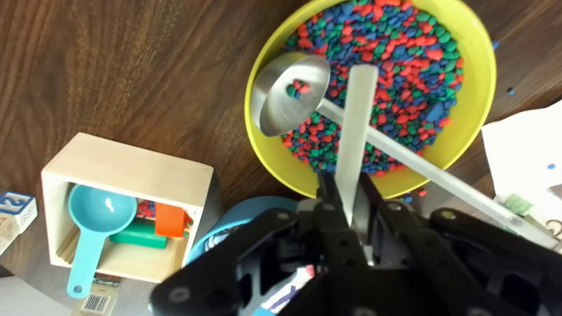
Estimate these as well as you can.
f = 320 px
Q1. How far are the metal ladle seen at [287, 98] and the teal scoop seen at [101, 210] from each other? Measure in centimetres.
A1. About 22.9 cm

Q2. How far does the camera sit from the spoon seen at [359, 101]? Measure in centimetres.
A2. About 14.2 cm

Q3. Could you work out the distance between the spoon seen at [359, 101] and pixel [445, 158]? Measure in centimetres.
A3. About 16.6 cm

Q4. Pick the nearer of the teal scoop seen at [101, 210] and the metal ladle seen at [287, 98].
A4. The metal ladle

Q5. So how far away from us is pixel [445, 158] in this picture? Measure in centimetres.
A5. About 27.0 cm

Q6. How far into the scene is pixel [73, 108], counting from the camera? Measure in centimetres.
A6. About 29.6 cm

